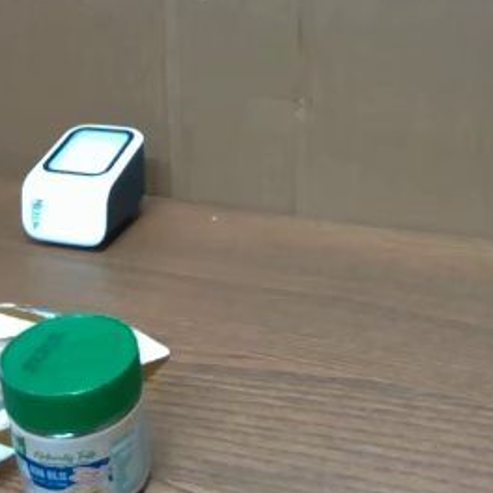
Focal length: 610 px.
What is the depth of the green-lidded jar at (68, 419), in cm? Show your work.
Actual size ≈ 6.0 cm
Opposite edges: (12, 428), (143, 408)
Apparent size = √((143 - 12)² + (428 - 408)²) = 133 px
Depth = focal length × actual size / apparent size = 610 × 6.0 / 133 = 27.5 cm
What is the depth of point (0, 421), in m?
0.330
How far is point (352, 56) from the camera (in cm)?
57.7
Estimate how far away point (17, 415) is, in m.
0.275
